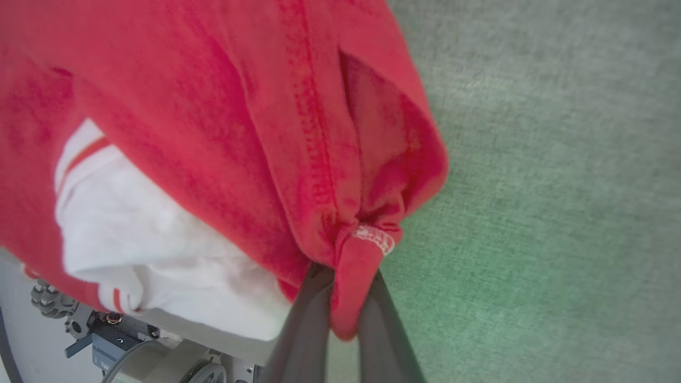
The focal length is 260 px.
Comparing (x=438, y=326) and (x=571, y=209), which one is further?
(x=438, y=326)

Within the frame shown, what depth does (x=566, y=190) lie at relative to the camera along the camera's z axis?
0.250ft

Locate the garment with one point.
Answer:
[213,106]

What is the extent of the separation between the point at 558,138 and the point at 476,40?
36 mm

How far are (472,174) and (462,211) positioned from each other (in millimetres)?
12

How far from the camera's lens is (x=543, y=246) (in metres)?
0.082

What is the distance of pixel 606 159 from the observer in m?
0.072

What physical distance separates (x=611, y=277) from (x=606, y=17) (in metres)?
0.076

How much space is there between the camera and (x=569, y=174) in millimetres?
75

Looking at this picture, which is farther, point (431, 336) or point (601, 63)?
point (431, 336)

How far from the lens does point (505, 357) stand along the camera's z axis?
9.7 cm

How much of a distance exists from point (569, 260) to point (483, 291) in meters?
0.028

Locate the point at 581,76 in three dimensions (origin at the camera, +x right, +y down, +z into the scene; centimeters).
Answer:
(6.5, -3.1, 6.8)

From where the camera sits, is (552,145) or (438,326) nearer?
(552,145)

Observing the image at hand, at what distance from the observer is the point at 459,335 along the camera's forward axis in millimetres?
99

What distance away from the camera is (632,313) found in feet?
0.266

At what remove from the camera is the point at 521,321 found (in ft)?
0.299

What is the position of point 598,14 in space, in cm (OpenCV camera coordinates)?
(6.7, -4.6, 6.3)
